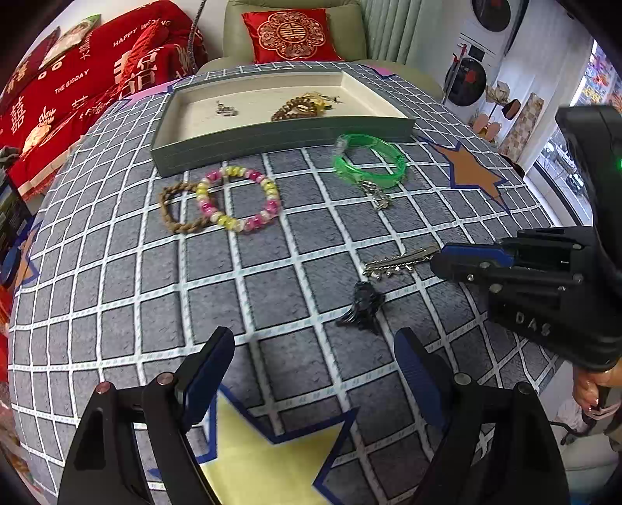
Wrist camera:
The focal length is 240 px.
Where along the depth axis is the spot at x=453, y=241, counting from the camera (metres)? 0.184
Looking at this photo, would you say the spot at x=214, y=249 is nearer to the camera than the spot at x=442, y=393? No
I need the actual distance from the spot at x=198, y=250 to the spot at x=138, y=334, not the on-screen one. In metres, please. 0.074
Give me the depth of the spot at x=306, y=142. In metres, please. 0.221
